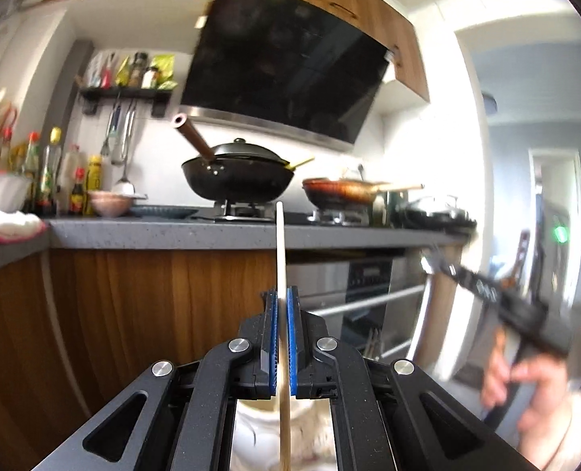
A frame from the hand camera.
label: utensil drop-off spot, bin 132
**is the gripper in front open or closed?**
closed on a thin stick

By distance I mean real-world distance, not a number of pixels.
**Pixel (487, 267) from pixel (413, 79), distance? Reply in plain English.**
It comes to 108.4 centimeters.

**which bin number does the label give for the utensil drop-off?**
the label says bin 132.

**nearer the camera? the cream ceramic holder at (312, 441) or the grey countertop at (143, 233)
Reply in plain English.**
The cream ceramic holder.

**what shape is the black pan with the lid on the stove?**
it's round and deep like a bowl, with a domed lid and a long handle.

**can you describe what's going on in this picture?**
it's a kitchen with wood-panelled cabinets, a grey countertop, and pans sitting on the stove under a dark range hood. bottles and hanging utensils are over on the left. on the right, a blurry hand is holding a dark tool.

